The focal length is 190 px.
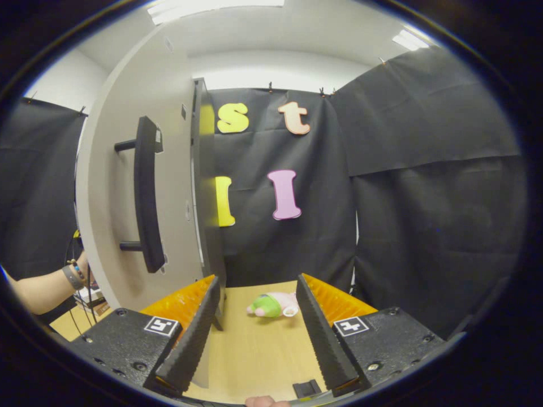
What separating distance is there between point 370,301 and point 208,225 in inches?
43.34

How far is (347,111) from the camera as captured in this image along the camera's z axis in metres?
0.909

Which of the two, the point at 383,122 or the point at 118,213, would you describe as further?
the point at 383,122

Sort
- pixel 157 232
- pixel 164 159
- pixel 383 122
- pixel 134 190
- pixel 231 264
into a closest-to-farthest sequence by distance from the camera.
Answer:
pixel 134 190, pixel 157 232, pixel 164 159, pixel 383 122, pixel 231 264

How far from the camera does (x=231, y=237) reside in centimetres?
95.9

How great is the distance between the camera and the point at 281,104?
1021 millimetres

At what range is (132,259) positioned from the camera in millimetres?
124

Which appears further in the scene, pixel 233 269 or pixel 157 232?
pixel 233 269

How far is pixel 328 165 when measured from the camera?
1014mm

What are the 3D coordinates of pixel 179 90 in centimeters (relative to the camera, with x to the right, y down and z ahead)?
(-19.3, -28.6, 28.6)

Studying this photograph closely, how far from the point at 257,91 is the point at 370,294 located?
5.456ft

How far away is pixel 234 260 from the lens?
961mm

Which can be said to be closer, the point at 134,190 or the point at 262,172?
the point at 134,190

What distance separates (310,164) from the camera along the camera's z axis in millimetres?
1011

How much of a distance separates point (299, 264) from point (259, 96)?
124.0 cm

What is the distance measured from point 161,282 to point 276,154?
0.952 meters

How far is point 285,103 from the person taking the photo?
40.14 inches

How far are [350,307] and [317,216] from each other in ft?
3.180

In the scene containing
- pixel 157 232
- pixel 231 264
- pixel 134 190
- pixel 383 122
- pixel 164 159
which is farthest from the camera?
pixel 231 264

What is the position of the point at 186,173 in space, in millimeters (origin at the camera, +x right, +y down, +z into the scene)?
(-195, -79, 381)

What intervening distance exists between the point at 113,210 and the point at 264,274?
1010 millimetres

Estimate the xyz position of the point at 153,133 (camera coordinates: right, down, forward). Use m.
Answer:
(-0.104, -0.073, 0.127)

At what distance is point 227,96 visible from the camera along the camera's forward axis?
0.977m
